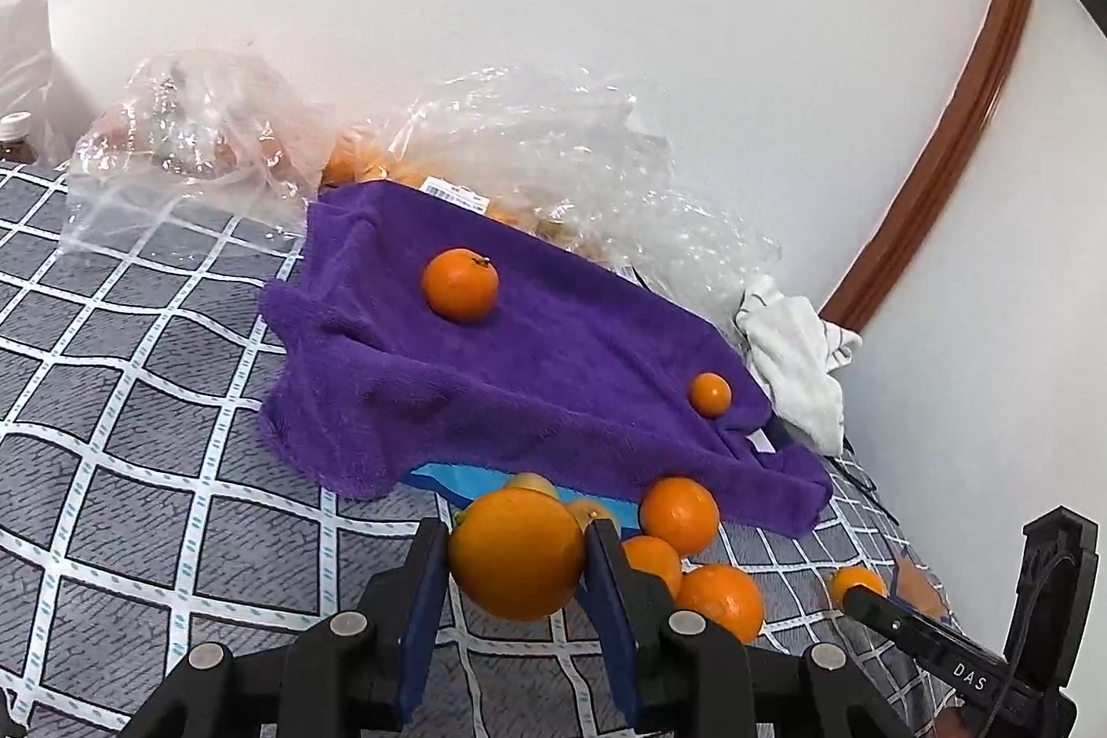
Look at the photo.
Input: For a 6 cm opening, is the large orange at pixel [516, 546] narrow enough? (Y/N)
Output: Y
Input: Is it the large orange at pixel [516, 546] or the purple towel at pixel [569, 387] that's closer to the camera? Reply in plain English.
Output: The closer one is the large orange.
